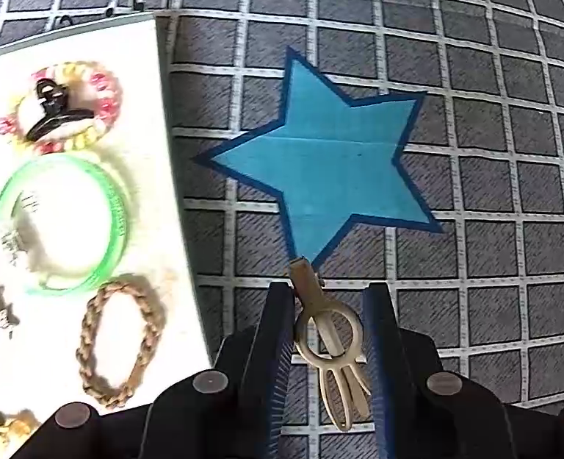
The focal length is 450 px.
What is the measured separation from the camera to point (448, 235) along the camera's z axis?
0.845ft

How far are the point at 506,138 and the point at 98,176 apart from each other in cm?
25.6

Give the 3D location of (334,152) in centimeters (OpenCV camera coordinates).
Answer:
(3.0, -4.5, 26.0)

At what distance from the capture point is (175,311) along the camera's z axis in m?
0.236

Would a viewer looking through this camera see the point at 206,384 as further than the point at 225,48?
No

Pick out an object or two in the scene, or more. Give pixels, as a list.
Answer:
- beige hair clip (330, 343)

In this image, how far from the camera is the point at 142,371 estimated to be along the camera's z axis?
0.230m

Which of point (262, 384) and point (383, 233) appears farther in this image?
point (383, 233)

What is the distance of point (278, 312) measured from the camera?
0.106 meters

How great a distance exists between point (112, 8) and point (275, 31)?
11.4cm

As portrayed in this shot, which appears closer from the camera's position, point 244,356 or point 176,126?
point 244,356

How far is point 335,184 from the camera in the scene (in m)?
0.258

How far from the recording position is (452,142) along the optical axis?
10.46 inches

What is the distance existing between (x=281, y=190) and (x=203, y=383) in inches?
7.12

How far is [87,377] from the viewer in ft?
0.748

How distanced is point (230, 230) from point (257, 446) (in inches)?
7.21

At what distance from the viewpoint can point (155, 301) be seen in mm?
236

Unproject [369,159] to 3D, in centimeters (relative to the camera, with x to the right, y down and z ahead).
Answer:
(5.1, -4.1, 26.1)
